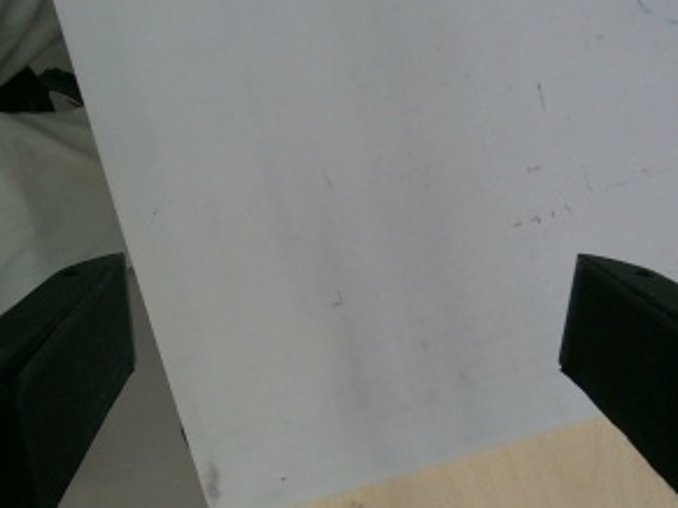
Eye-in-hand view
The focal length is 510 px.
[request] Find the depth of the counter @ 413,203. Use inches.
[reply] 11.0 inches
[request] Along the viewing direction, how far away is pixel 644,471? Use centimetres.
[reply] 30.9 centimetres
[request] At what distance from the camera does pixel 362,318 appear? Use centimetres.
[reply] 27.8 centimetres
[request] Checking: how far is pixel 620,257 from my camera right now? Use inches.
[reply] 11.5 inches
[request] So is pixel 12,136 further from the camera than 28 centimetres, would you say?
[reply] Yep
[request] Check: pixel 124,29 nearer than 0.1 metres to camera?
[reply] Nope
